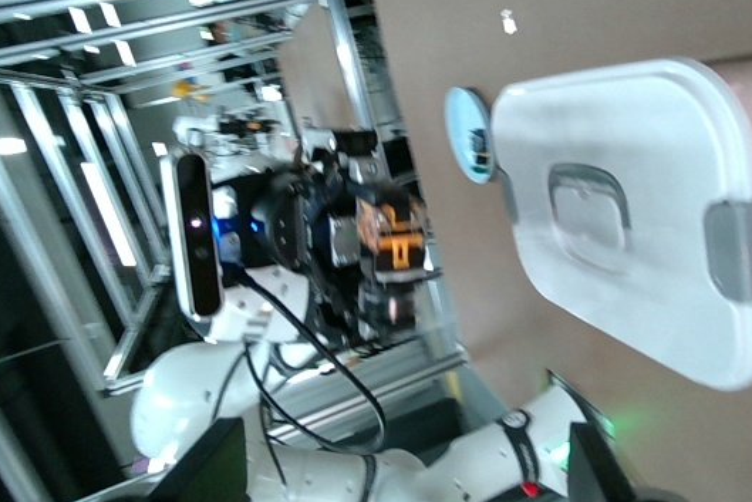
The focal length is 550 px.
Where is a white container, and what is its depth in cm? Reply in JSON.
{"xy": [687, 195], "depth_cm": 34.8}
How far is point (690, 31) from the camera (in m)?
0.504
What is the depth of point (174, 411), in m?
0.603
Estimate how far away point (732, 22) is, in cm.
46.1
